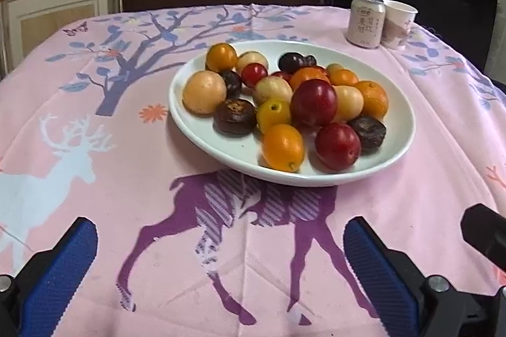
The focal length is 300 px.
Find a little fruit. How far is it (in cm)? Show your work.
Location: (315, 100)
Edge pixels: (314, 78), (314, 126)
Size in the image = 126 - 78 = 48 px
Real size ~ 4.0 cm
Depth = focal length * real size / size in the image = 300 * 4.0 / 48 = 25.0 cm
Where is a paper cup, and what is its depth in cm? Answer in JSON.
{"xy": [399, 17], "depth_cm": 44.2}
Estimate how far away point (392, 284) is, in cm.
6.9
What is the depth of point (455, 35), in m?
1.056
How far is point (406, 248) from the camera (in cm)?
18.8
